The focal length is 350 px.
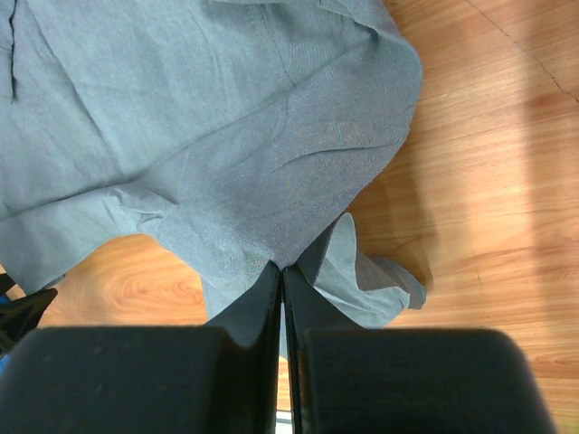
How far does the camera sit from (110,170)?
1.136ft

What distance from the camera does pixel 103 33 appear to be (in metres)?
0.285

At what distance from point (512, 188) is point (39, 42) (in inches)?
15.93

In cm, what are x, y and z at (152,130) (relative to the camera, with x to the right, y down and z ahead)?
(-11.6, -7.4, 30.5)

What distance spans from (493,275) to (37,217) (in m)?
0.468

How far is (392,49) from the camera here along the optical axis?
8.05 inches

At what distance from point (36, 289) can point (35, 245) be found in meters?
0.059

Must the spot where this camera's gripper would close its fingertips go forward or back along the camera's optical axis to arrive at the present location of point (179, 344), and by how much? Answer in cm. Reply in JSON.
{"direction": "back", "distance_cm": 11.7}

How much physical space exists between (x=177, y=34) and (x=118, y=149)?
5.01 inches

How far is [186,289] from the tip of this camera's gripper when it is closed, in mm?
257

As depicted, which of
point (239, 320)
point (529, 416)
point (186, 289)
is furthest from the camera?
point (186, 289)

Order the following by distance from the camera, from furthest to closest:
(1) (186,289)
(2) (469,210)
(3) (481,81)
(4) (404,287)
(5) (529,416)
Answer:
(1) (186,289)
(4) (404,287)
(2) (469,210)
(3) (481,81)
(5) (529,416)

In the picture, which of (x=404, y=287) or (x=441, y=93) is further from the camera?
(x=404, y=287)

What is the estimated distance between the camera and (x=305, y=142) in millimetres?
227

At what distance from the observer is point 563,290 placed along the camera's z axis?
0.227 metres

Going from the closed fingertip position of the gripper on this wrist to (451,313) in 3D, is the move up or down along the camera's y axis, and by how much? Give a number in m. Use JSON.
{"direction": "down", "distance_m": 0.054}

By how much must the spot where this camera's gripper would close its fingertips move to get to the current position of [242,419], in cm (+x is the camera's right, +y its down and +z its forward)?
(-0.5, 0.9, -9.9)

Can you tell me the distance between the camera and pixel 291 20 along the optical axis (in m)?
0.225

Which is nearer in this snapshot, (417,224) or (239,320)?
(239,320)

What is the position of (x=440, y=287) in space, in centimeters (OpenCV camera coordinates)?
(11.6, 5.4, 26.0)

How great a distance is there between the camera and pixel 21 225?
1.391 feet

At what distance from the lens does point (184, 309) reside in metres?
0.391

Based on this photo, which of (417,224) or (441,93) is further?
(417,224)

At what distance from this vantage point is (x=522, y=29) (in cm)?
18.4

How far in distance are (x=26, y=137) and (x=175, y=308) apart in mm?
247

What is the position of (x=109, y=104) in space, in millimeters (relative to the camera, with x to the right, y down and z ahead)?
(-157, -100, 312)

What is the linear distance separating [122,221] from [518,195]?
0.340 m
